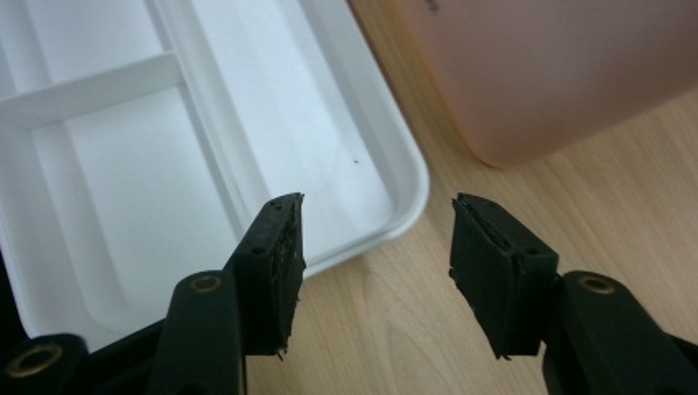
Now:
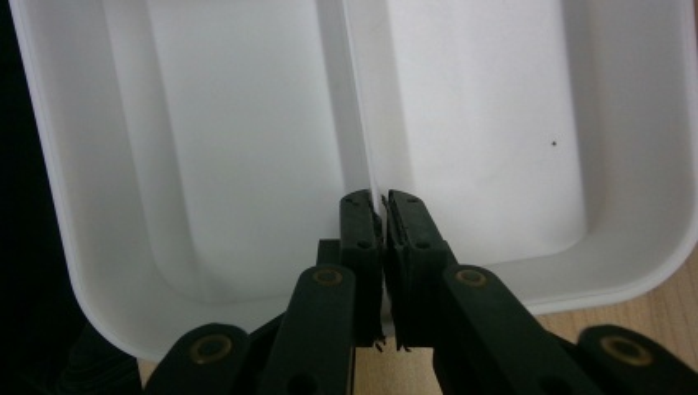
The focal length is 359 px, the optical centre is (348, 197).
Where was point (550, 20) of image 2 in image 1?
[329, 90]
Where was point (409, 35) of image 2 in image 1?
[241, 116]
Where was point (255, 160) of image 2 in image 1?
[147, 221]
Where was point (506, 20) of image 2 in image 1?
[302, 95]
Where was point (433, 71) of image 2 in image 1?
[263, 134]
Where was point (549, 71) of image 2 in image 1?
[337, 119]
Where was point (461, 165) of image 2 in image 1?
[297, 189]
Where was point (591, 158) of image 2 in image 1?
[380, 164]
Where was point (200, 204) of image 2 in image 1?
[107, 265]
